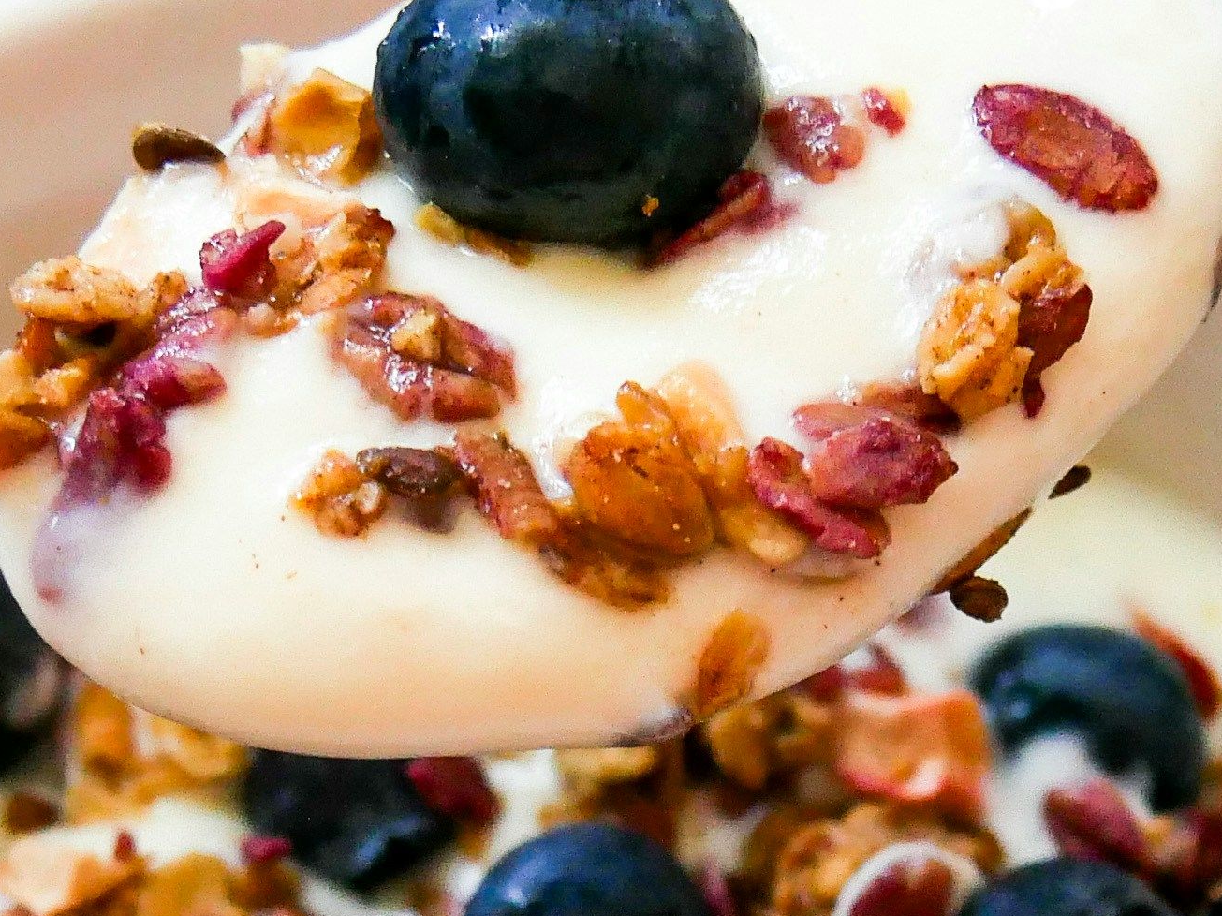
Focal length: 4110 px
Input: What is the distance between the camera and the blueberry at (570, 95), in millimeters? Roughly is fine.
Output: 170 mm.
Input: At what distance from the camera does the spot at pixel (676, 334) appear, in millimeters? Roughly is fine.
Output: 173 mm.
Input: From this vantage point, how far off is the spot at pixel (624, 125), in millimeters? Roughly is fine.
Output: 170 mm.
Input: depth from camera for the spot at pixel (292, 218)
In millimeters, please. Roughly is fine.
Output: 179 mm.
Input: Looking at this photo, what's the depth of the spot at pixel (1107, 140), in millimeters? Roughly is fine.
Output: 176 mm.
